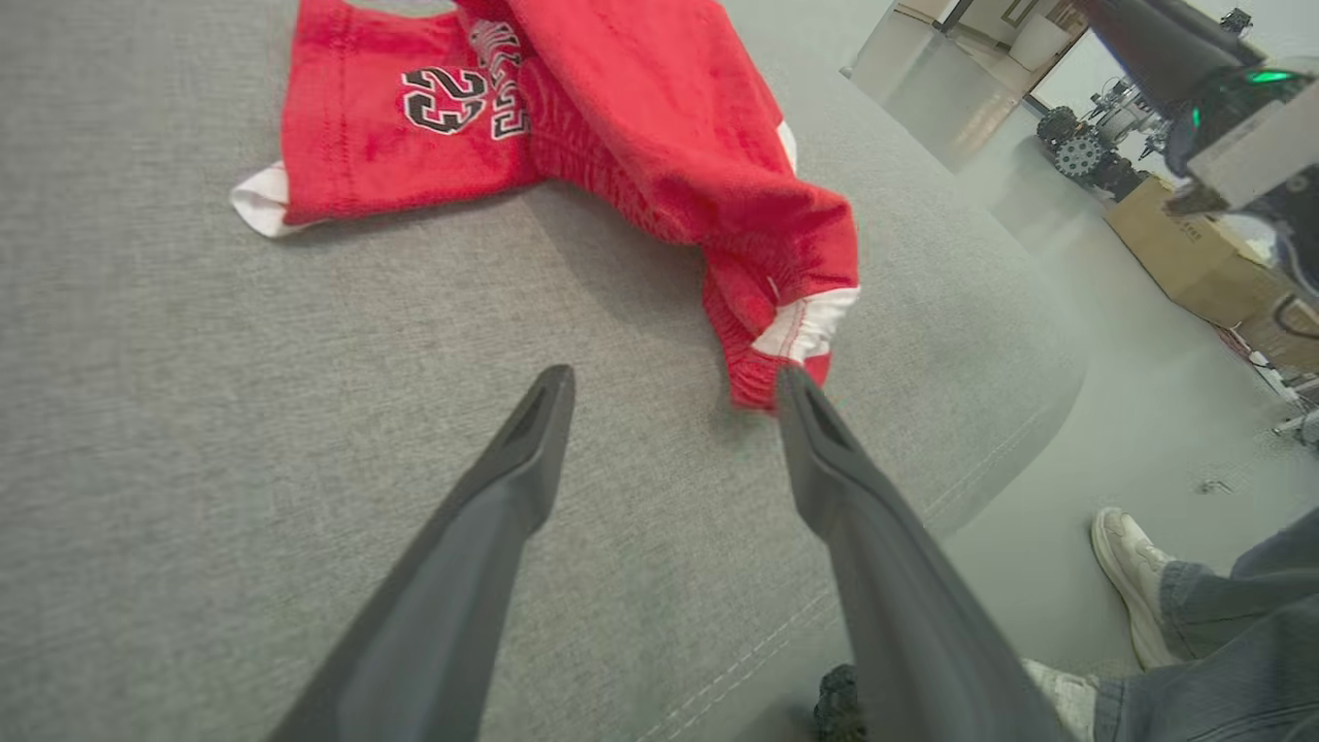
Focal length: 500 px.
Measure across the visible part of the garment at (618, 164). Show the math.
Actual size ~ 20.3 cm
Endpoints: (293, 48), (855, 249)
Size in the image = sqrt((855 - 293)**2 + (249 - 48)**2) = 597 px
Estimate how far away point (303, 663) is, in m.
0.102
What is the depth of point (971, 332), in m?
0.309
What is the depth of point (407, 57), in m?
0.187
